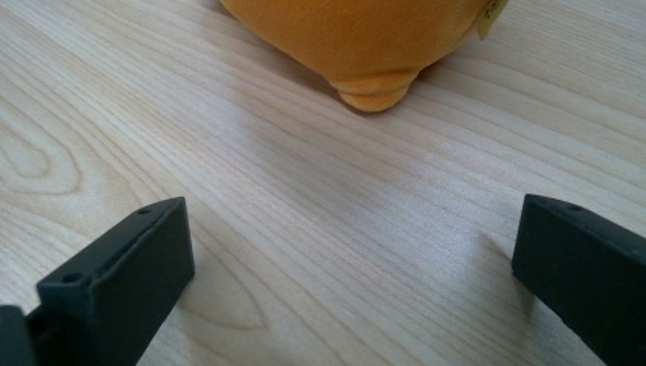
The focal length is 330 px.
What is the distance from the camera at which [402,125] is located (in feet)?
0.394

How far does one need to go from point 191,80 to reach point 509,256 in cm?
12.9

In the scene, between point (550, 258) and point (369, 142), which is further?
point (369, 142)

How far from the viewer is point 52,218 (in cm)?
10.5

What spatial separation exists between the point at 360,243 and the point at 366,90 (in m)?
0.049

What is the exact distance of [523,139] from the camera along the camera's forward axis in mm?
117

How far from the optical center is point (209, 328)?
0.296 ft

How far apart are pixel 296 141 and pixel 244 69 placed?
0.135 feet

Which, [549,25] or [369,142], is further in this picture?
[549,25]

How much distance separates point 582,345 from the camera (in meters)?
0.087

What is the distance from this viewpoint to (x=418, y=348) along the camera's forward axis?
0.088 m

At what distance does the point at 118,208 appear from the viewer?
106mm

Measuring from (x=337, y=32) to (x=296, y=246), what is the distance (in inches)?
2.46

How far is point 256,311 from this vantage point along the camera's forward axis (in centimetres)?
9.2

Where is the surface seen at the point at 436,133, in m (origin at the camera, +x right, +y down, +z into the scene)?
(0.041, -0.018, 0.119)

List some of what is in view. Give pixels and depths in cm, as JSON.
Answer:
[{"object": "toy", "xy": [358, 38], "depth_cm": 9.1}]

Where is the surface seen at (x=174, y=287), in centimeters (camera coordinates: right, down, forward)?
(-3.3, 2.4, 7.4)

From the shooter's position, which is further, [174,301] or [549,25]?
[549,25]
